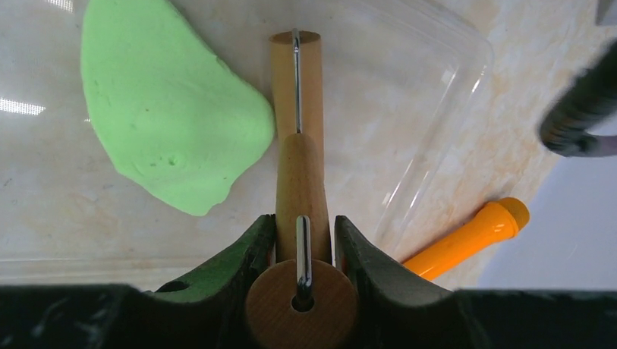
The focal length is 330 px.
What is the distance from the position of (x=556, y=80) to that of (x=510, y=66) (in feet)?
0.31

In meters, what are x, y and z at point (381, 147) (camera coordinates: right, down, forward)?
(0.064, -0.024, 0.290)

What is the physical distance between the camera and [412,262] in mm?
388

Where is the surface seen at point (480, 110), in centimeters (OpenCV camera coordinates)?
(17.3, -6.5, 32.6)

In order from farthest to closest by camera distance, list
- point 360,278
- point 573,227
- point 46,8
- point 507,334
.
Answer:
point 573,227, point 46,8, point 360,278, point 507,334

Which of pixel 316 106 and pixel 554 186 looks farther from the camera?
pixel 554 186

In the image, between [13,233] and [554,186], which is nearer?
[13,233]

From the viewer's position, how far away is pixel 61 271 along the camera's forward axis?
0.712 feet

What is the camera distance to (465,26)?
0.869 ft

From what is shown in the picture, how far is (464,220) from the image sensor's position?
0.41 meters

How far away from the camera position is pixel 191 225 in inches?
9.59

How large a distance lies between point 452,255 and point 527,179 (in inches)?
6.46

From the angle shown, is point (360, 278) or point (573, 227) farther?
point (573, 227)

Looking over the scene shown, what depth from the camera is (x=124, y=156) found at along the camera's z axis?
0.20 metres

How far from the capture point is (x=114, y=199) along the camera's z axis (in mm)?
210

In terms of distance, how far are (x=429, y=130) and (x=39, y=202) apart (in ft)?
0.99

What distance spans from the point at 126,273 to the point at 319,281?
0.22 metres

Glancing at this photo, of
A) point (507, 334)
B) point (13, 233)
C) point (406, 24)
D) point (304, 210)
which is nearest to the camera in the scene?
point (507, 334)

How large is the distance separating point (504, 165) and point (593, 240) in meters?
0.17

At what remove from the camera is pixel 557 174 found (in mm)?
462

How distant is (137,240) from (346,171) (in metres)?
0.17

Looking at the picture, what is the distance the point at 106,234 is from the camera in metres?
0.22

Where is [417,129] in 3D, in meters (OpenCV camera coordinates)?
(0.100, -0.041, 0.298)
